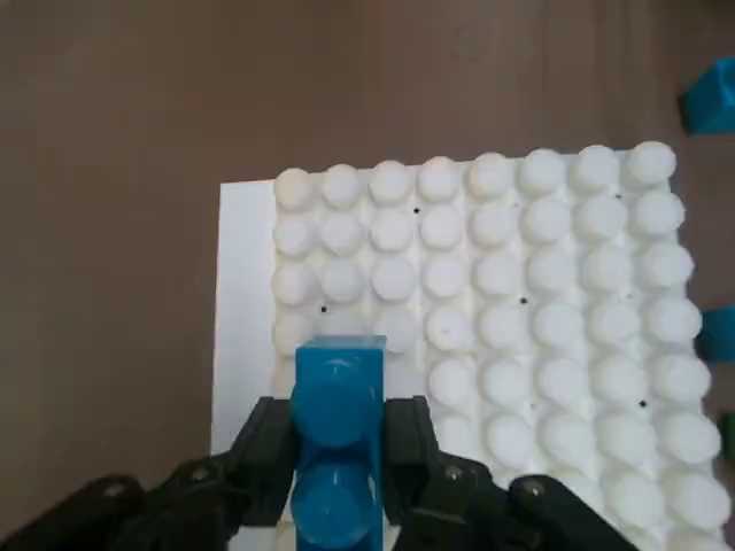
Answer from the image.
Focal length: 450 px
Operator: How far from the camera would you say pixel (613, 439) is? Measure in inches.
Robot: 9.5 inches from the camera.
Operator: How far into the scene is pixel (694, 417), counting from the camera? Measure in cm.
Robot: Estimated at 23.8 centimetres.
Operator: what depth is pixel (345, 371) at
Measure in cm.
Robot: Depth: 13.1 centimetres.
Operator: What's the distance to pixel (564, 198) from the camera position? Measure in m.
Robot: Around 0.273 metres.
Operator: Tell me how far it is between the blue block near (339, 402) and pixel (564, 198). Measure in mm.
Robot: Somewhere around 212 millimetres.
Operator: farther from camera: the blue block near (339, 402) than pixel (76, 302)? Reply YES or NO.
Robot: NO
